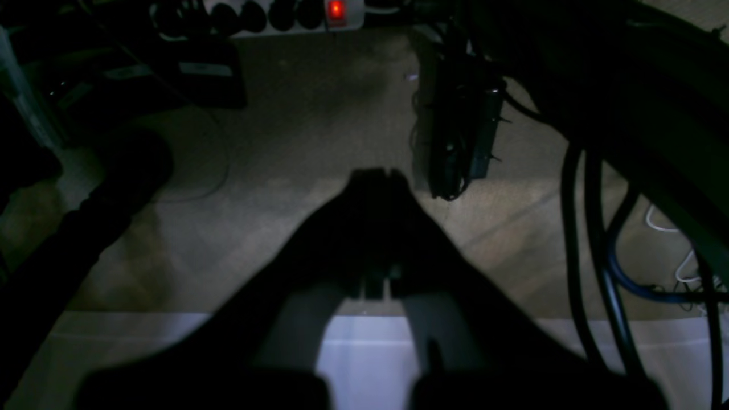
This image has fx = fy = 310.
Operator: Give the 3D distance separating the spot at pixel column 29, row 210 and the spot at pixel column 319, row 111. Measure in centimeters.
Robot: 91.7 centimeters
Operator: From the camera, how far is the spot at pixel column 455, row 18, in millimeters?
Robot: 445 millimeters
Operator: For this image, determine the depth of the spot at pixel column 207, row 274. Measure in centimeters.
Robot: 100.5 centimeters
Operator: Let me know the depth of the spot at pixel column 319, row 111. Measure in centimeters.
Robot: 62.3 centimeters
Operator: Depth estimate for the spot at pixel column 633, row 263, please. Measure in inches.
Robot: 37.5 inches
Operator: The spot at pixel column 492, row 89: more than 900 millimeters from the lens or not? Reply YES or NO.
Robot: NO
